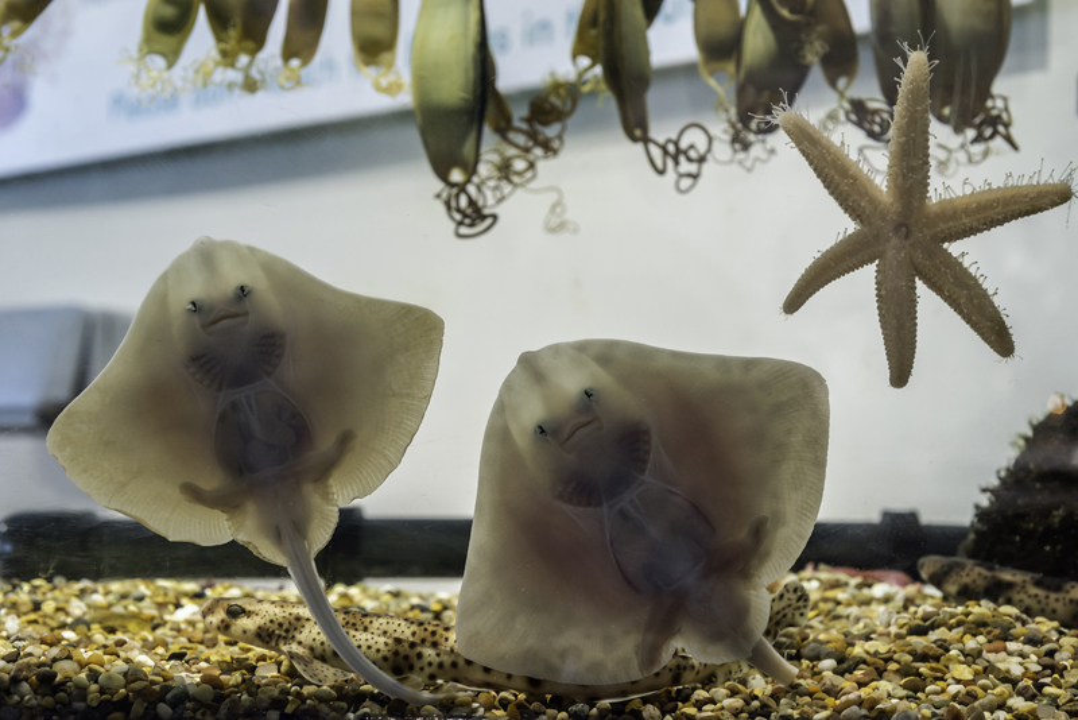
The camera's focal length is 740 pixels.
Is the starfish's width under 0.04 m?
no
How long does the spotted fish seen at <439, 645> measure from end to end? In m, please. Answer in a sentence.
The longest side of the spotted fish seen at <439, 645> is approximately 0.133 m.
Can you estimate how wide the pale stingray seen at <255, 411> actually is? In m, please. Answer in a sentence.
The real width of the pale stingray seen at <255, 411> is roughly 0.074 m.
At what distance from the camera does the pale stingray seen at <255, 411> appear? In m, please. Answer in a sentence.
The estimated depth of the pale stingray seen at <255, 411> from the camera is 0.160 m.
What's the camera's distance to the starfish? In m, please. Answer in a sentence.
The range from the camera to the starfish is 0.167 m.
